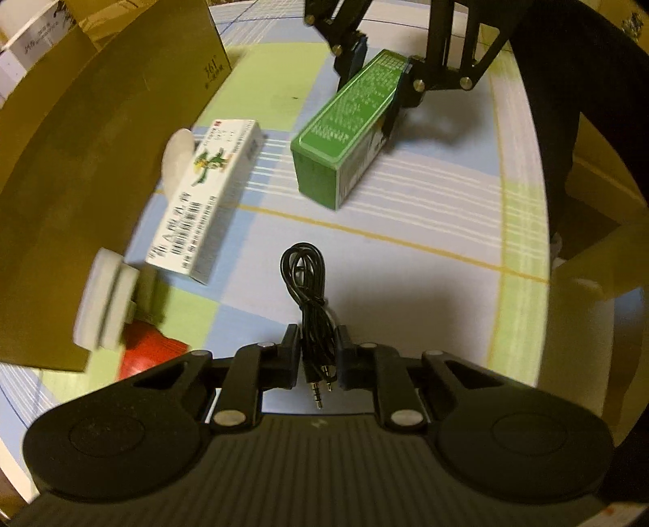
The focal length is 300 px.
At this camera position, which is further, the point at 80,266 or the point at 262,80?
the point at 262,80

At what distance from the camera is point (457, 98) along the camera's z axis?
22.9 cm

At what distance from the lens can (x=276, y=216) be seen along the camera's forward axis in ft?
0.672

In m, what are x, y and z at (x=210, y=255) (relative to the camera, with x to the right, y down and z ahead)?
(-0.072, -0.002, 0.190)

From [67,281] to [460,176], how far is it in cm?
29.2

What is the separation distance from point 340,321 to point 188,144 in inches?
7.03

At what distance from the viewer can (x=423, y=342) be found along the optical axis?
165 mm

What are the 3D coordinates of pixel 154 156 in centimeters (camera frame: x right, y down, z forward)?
(-13.7, -8.5, 21.5)

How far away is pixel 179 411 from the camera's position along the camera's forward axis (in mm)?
56

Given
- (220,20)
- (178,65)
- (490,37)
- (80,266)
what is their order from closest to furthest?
(80,266) → (178,65) → (490,37) → (220,20)

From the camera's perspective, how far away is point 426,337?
0.166 meters

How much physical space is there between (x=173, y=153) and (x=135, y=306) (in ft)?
0.411

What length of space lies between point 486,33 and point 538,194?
0.873ft

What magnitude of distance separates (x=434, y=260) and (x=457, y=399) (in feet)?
0.429

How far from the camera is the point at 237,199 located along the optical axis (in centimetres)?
21.1

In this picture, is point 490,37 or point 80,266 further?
point 490,37

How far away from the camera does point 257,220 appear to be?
20.5 cm

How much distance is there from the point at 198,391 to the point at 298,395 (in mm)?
102

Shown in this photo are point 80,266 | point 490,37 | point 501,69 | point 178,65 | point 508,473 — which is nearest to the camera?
point 508,473

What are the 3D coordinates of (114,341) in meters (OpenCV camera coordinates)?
(-0.121, 0.050, 0.145)

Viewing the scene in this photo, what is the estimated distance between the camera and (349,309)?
17.7 cm

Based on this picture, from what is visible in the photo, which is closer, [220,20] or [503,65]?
[503,65]

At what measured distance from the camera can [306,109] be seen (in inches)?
9.40
